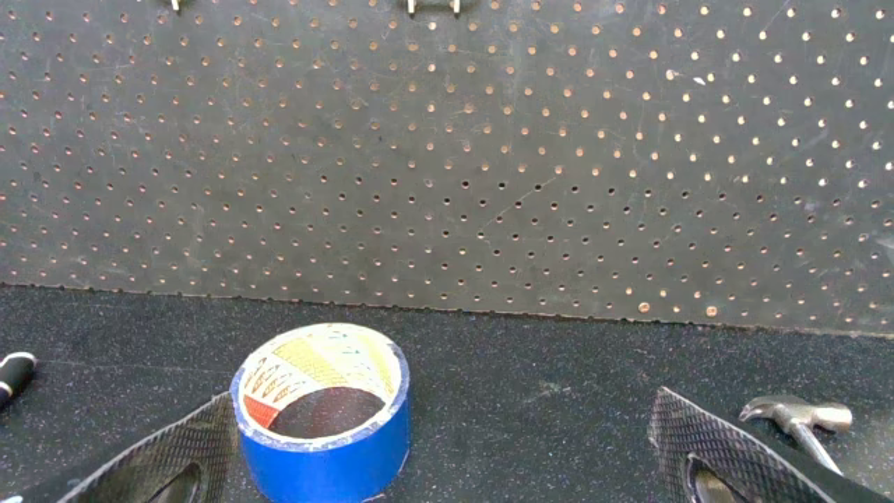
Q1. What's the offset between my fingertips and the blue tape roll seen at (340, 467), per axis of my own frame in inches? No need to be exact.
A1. 2 left / 4 down / 3 forward

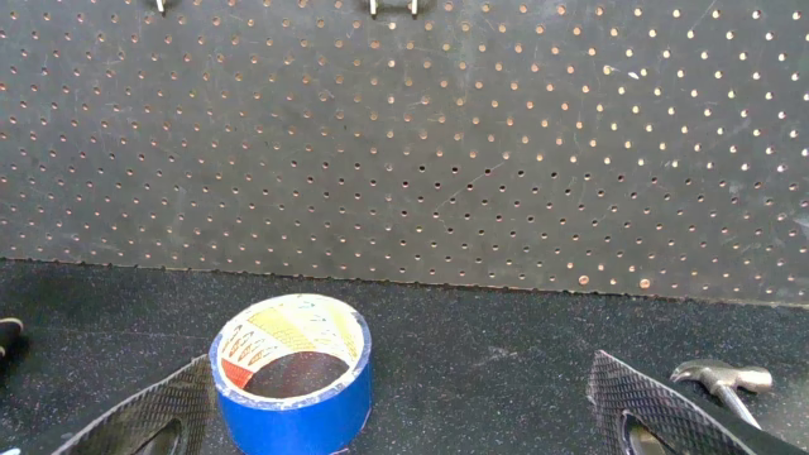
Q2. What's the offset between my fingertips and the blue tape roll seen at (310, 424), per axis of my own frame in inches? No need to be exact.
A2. 2 left / 4 down / 3 forward

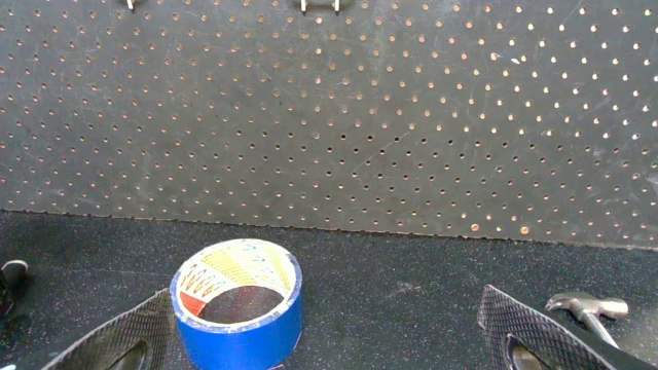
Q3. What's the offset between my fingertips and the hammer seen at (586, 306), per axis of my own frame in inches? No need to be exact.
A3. 8 right / 5 down / 5 forward

